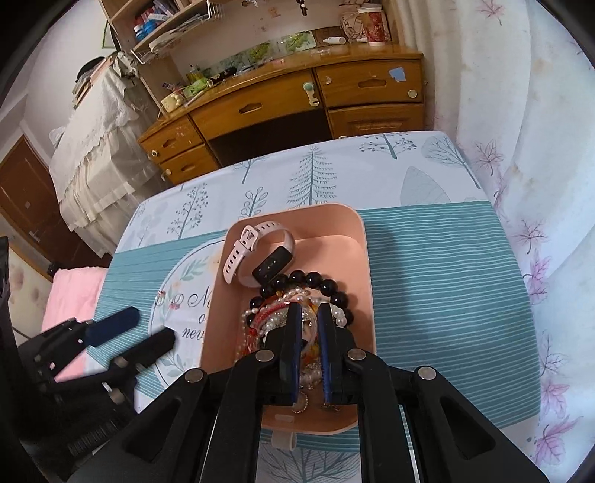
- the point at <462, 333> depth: 14.6 cm
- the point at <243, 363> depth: 6.9 cm
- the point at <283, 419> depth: 12.8 cm
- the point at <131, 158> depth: 81.2 cm
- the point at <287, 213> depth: 20.5 cm
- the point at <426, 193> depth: 22.7 cm
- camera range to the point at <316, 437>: 13.6 cm
